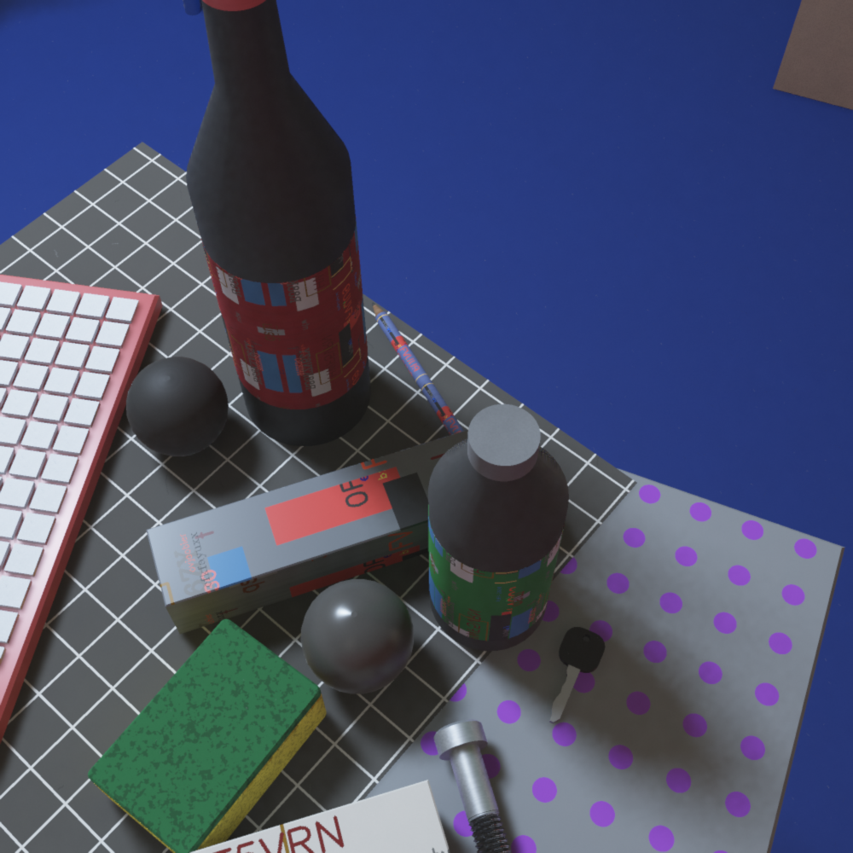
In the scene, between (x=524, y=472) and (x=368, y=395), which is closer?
(x=524, y=472)

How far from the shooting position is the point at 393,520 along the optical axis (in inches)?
22.94

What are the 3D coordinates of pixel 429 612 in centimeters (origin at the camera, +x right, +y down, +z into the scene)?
(0.2, 9.9, 59.7)

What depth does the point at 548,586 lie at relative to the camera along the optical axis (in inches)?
21.69

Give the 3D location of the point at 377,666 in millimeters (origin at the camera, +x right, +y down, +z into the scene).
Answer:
(-24, 116, 536)

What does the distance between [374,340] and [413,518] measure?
0.494 feet

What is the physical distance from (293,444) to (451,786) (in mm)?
216

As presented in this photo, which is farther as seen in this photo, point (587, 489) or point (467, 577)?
point (587, 489)

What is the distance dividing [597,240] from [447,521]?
1195mm

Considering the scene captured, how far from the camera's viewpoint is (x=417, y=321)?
1.544 m

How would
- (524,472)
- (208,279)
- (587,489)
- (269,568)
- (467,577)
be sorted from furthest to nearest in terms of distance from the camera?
(208,279) → (587,489) → (269,568) → (467,577) → (524,472)

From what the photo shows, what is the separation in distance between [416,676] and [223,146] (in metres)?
0.282

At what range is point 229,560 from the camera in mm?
571

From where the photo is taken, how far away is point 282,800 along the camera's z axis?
0.545 metres

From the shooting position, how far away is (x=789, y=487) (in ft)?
4.598

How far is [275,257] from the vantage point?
509mm

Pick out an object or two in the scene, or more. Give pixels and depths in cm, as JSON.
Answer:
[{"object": "pen", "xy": [417, 371], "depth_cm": 66.9}, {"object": "box", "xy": [296, 536], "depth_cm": 57.8}]

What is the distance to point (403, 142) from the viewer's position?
1.727 metres
